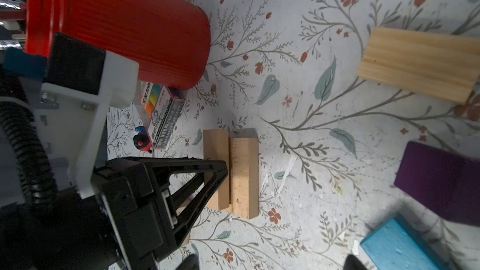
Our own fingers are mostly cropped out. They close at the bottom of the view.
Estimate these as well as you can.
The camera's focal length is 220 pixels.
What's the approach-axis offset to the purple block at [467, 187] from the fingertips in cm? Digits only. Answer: 1.7
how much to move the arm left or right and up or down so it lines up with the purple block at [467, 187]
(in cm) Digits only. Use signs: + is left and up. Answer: -9.1, 2.6
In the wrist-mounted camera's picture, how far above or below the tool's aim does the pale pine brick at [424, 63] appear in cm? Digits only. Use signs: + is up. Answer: 7.0
